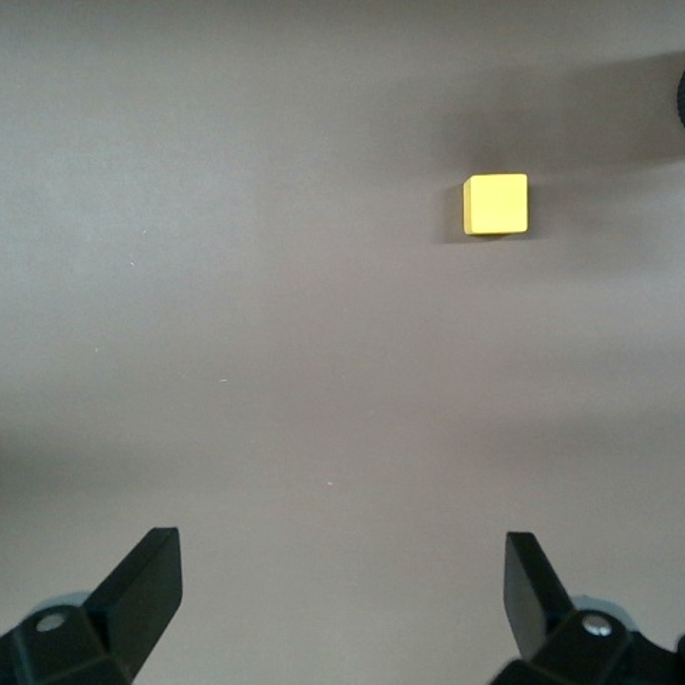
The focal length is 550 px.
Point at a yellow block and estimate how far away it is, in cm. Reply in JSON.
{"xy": [493, 196], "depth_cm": 47.7}
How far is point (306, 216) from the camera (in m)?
0.533
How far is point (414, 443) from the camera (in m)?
0.570
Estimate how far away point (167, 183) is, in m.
0.528
